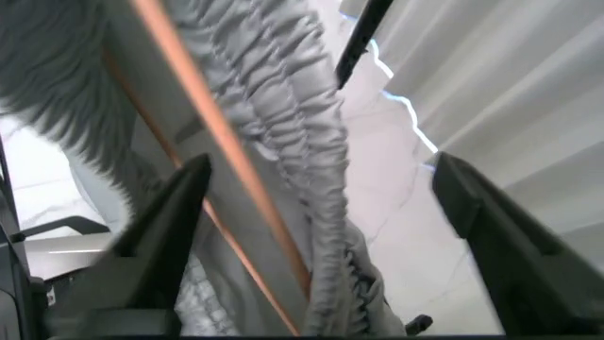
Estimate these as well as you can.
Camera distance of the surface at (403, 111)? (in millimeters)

1475 mm

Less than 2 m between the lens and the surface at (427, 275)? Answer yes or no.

Yes

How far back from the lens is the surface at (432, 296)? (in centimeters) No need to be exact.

111 cm

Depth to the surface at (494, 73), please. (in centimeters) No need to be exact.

107 cm

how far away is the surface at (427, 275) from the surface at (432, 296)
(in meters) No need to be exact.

0.07 m

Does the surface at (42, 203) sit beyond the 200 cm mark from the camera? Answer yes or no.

No

